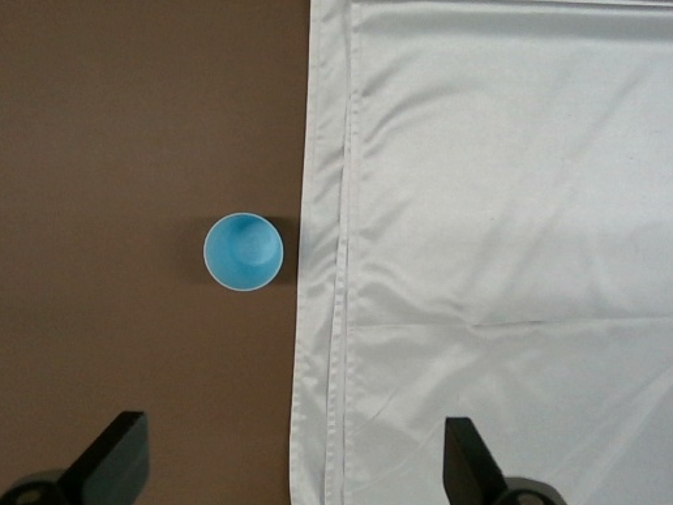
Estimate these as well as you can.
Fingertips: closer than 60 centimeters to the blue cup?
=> Yep.
